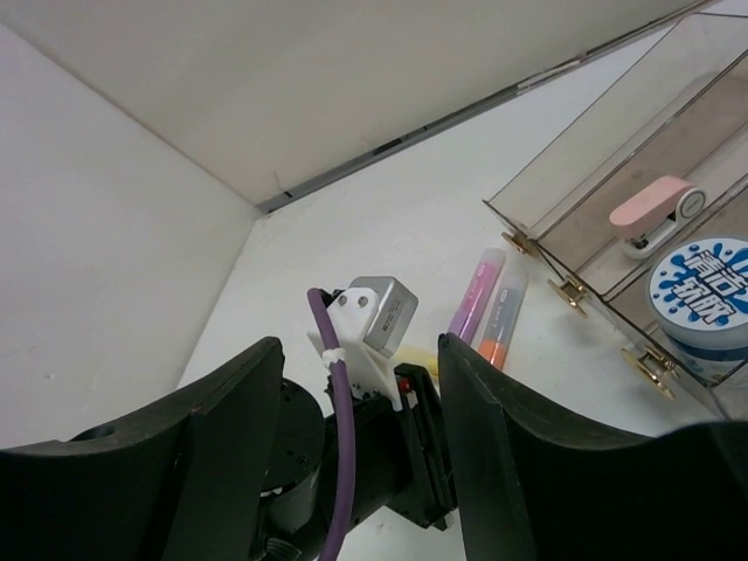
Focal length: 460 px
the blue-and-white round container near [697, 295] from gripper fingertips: 0.202 m.
